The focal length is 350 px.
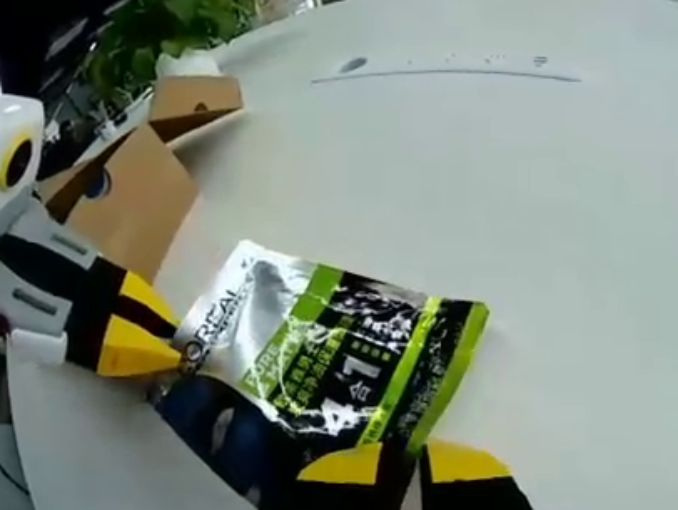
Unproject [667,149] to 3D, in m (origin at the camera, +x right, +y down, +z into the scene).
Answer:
(0.201, -0.076, 0.143)

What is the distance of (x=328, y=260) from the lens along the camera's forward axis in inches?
7.53

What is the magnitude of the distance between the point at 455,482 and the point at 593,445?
0.06 metres

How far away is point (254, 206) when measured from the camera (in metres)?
0.26

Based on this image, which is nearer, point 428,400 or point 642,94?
point 428,400

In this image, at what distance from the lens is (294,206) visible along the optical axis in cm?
23.5

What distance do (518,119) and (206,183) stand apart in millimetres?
277

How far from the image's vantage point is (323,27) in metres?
0.62

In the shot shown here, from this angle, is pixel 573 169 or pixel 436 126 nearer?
pixel 573 169

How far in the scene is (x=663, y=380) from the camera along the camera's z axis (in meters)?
0.08

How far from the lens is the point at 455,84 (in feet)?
0.88

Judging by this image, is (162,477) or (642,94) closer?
(162,477)

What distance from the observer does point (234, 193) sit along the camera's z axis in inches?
11.19

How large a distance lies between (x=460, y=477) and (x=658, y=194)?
17.8 centimetres

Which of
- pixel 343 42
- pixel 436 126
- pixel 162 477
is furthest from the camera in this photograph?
pixel 343 42

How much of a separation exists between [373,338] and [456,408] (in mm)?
46

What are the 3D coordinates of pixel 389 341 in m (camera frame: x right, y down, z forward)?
(0.021, 0.036, 0.141)

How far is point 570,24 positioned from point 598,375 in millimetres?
438

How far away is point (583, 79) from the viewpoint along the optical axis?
0.21 metres

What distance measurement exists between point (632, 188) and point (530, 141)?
2.81 inches

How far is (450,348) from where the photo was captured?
129 millimetres

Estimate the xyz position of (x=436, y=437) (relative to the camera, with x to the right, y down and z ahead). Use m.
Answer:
(0.034, 0.067, 0.114)

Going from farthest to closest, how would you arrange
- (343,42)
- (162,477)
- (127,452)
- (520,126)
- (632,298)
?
(343,42)
(520,126)
(127,452)
(162,477)
(632,298)
